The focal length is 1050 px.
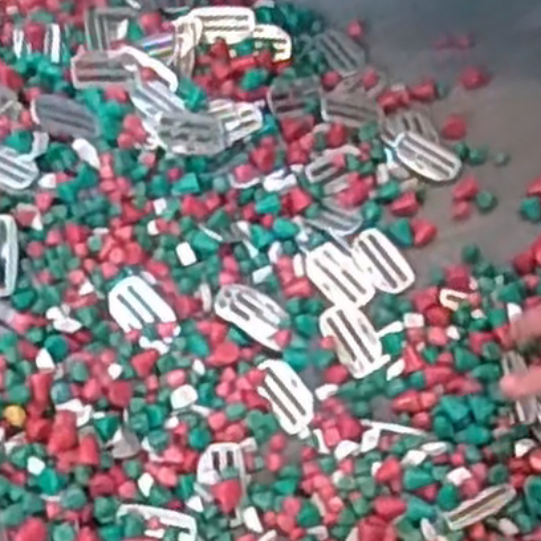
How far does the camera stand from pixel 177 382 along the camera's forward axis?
618mm

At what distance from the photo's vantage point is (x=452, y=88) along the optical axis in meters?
0.751

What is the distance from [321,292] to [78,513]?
20.4 centimetres

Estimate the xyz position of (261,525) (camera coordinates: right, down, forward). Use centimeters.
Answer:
(-0.5, 14.4, 58.3)

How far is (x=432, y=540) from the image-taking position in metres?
0.571

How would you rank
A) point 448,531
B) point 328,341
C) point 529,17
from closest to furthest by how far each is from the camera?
1. point 448,531
2. point 328,341
3. point 529,17

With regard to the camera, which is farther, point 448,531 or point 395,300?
point 395,300

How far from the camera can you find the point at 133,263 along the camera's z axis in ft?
2.098

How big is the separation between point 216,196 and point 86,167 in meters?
0.083

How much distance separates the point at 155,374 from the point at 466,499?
193 millimetres

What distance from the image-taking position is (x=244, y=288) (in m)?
0.650

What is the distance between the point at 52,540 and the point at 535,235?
35.8 centimetres

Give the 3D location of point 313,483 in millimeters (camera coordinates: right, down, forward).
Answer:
(25, 122, 597)

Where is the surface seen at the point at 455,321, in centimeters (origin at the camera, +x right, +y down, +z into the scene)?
(11.4, 3.2, 64.8)

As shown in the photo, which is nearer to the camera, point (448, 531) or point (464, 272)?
point (448, 531)

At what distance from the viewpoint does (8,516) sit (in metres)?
0.538

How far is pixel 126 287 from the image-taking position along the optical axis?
633 mm

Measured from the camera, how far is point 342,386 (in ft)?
2.053

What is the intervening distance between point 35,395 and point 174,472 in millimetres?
89

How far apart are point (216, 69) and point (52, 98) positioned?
0.118m

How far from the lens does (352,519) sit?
0.583 meters

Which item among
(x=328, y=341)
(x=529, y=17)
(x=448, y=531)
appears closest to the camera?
(x=448, y=531)
